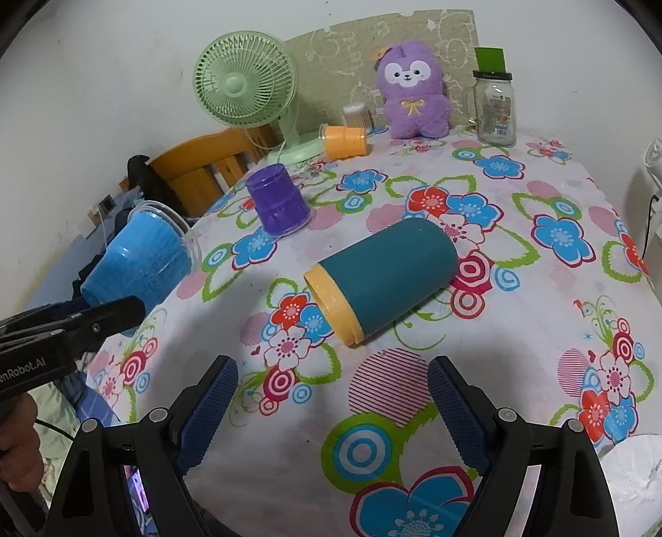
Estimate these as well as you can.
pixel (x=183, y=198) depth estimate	97.1 cm
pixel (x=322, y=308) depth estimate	22.5 cm
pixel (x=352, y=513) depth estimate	11.0 cm
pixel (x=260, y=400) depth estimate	18.7 cm
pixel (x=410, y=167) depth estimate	38.7 cm
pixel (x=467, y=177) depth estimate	32.6 cm
